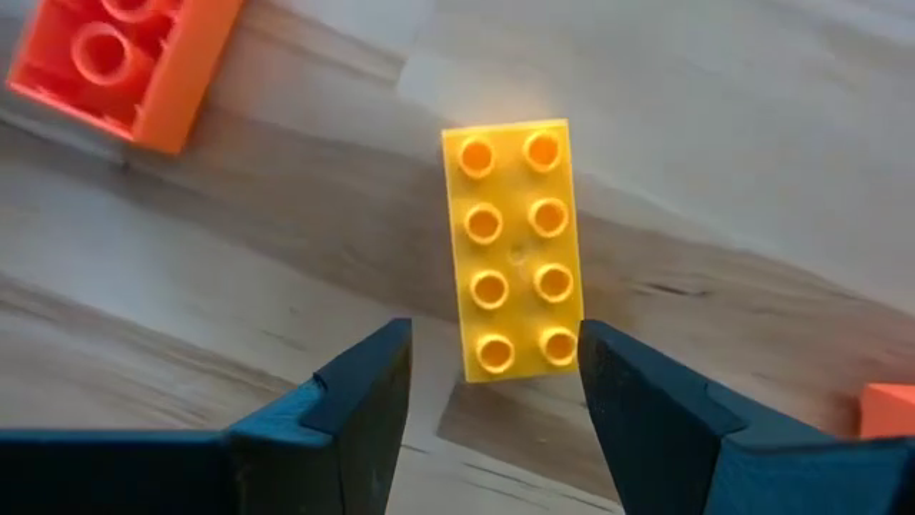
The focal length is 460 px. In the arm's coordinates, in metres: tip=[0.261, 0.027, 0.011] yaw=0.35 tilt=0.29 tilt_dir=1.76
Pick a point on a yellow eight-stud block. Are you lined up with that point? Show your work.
Yellow eight-stud block: pixel (513, 249)
Spot straight below the gripper: (499, 336)
Offset right in the picture ≈ 0.004 m
Offset up in the picture ≈ 0.022 m
Picture right, in the arm's axes = (cos(yaw), sin(yaw)) = (cos(0.35), sin(0.35)) = (0.939, 0.343)
Picture up, in the arm's axes = (-sin(yaw), cos(yaw)) = (-0.343, 0.939)
Move = offset right * picture right + offset up * picture up = 0.004 * (0.939, 0.343) + 0.022 * (-0.343, 0.939) = (-0.004, 0.022) m
Target = tip + move = (0.261, 0.027) + (-0.004, 0.022) = (0.257, 0.049) m
Length of the move = sqrt((-0.004)^2 + 0.022^2) = 0.022 m
Lined up (within 0.02 m)? 0.022 >= 0.02, so no
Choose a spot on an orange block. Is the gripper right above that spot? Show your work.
Orange block: pixel (122, 59)
Spot straight below the gripper: (499, 336)
Offset right in the picture ≈ -0.092 m
Offset up in the picture ≈ 0.069 m
Picture right, in the arm's axes = (cos(yaw), sin(yaw)) = (cos(0.35), sin(0.35)) = (0.939, 0.343)
Picture up, in the arm's axes = (-sin(yaw), cos(yaw)) = (-0.343, 0.939)
Move = offset right * picture right + offset up * picture up = -0.092 * (0.939, 0.343) + 0.069 * (-0.343, 0.939) = (-0.110, 0.033) m
Target = tip + move = (0.261, 0.027) + (-0.110, 0.033) = (0.151, 0.060) m
Length of the move = sqrt((-0.110)^2 + 0.033^2) = 0.115 m
Lined up (within 0.02 m)? 0.115 >= 0.02, so no
